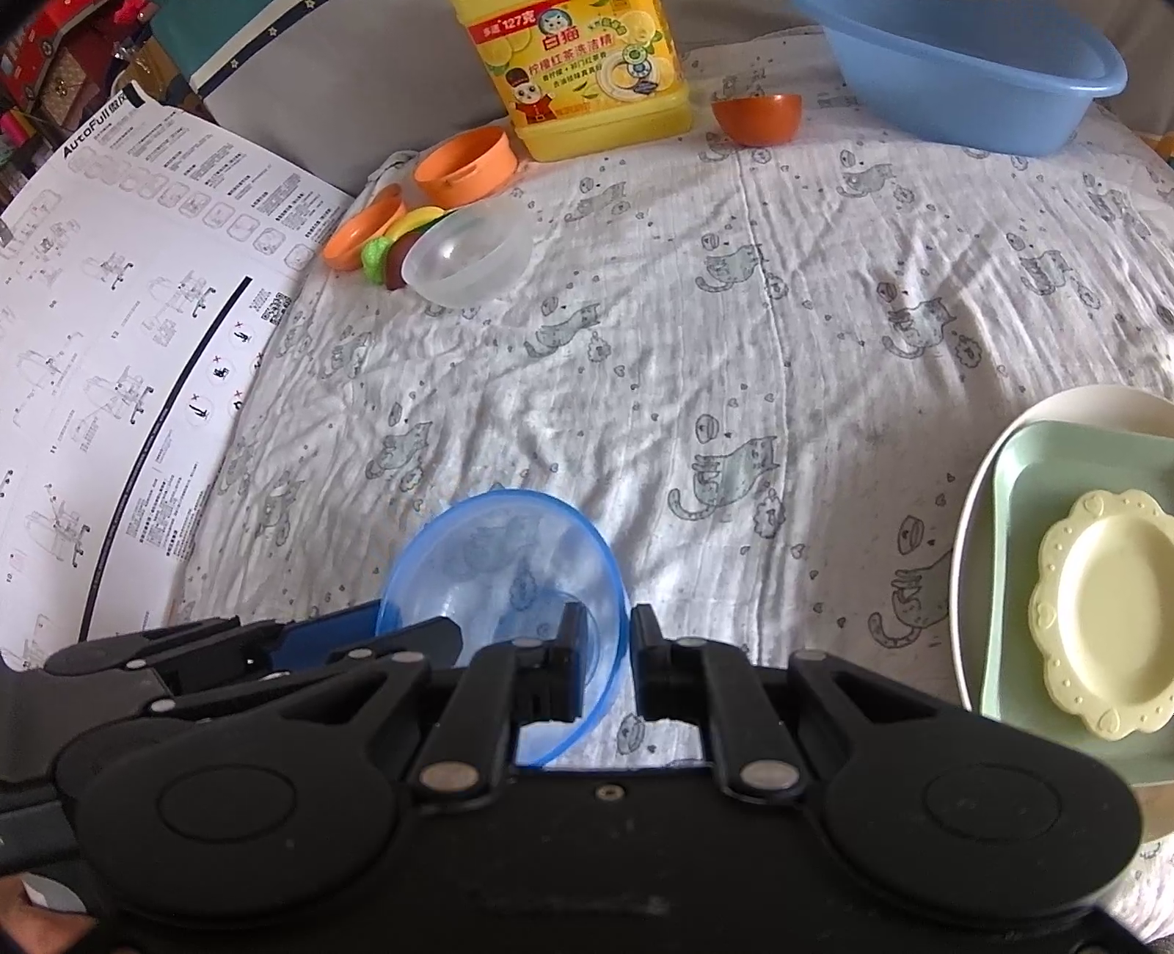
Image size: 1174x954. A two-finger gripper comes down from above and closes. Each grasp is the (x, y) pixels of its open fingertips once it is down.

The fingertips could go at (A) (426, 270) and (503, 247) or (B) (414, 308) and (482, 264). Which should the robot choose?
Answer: B

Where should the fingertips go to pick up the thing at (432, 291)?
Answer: [[418, 314], [534, 273]]

